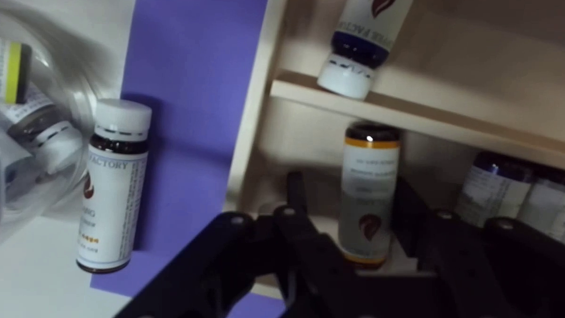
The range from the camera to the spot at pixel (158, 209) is 6.9 in.
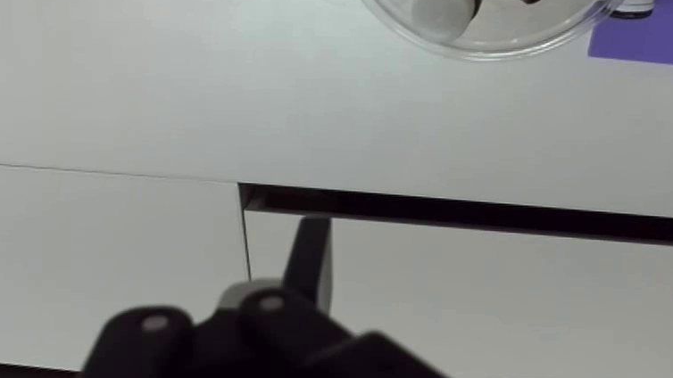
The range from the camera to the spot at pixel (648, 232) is 14.3 in.
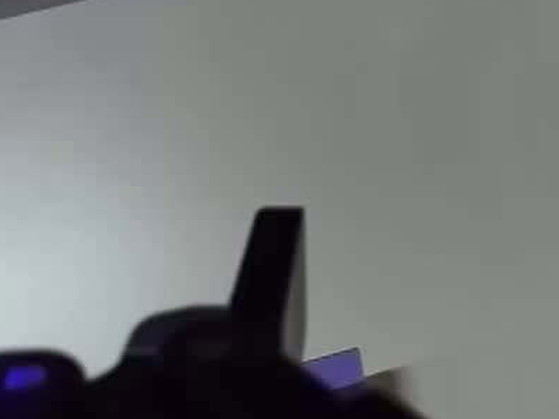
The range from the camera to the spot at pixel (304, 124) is 21.7 in.
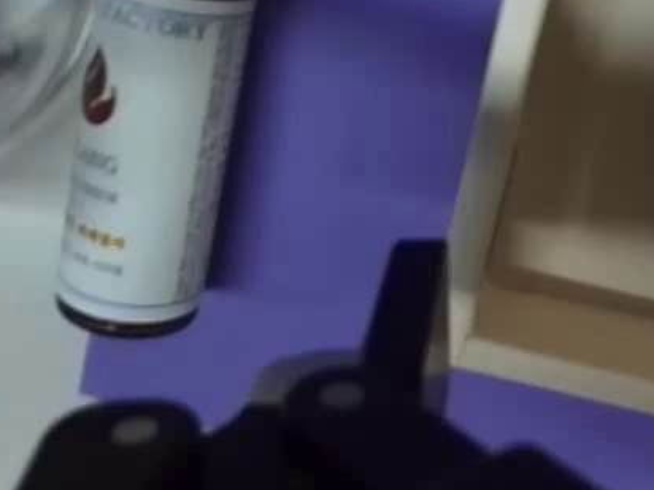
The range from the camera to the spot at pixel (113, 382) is 9.2 in.
